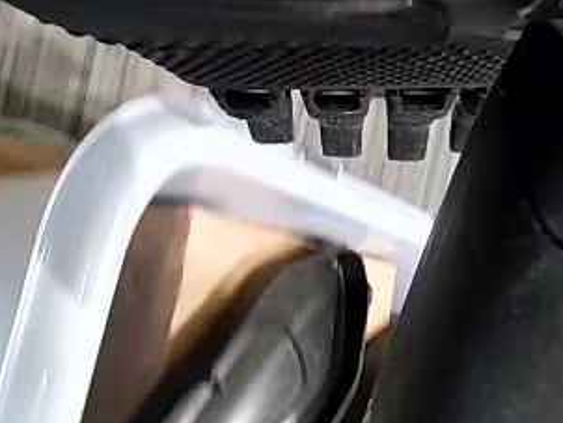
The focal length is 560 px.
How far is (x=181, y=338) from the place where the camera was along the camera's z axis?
0.350 m

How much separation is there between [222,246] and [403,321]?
0.281 meters

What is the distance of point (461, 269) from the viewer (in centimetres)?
7.7

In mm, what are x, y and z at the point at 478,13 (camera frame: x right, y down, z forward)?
(22, -23, 62)

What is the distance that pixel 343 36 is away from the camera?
68 millimetres

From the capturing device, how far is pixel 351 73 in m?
0.095

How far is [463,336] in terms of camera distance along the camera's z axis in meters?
0.078

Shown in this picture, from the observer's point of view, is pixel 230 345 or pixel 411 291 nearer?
pixel 411 291

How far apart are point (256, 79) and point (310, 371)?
1.107 feet

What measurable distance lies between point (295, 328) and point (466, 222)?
325 mm

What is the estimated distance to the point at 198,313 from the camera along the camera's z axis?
35.7 cm

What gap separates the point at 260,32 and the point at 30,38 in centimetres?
64.9

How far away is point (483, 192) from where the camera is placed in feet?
0.240

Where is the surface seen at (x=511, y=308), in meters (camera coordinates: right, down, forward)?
(0.030, 0.013, 0.072)

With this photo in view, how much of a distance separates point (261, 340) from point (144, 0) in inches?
12.75

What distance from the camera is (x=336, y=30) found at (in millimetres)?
67

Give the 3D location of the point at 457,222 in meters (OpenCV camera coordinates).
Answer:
(0.025, 0.002, 0.078)

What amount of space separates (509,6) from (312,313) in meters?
0.356

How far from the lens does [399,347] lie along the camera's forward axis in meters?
0.092
